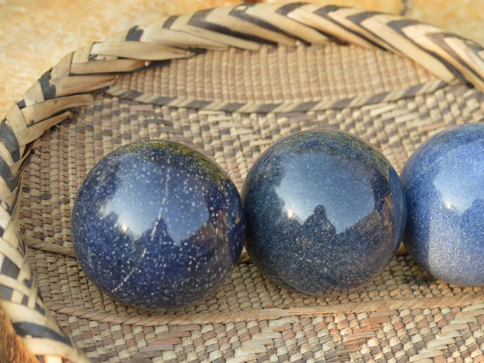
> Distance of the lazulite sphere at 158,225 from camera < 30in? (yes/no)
yes
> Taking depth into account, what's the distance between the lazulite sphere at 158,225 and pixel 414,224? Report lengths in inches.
~4.0in
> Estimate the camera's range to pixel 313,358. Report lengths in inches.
~14.8in
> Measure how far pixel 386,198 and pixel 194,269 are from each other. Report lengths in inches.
~2.9in
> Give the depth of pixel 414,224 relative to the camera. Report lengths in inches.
~15.2in
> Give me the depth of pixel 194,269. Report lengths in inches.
~13.8in
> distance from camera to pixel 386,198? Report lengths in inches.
~14.4in
